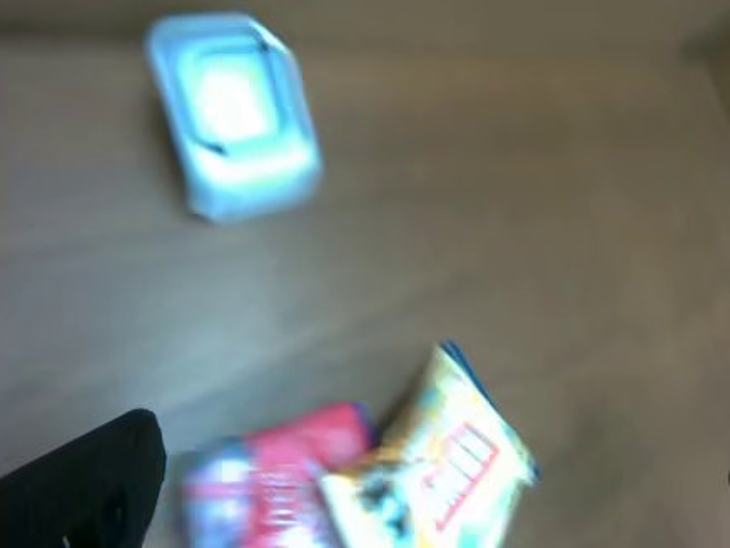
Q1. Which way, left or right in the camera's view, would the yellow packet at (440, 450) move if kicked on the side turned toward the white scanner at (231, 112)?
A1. Right.

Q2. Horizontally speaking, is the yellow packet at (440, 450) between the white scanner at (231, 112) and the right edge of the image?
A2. Yes.

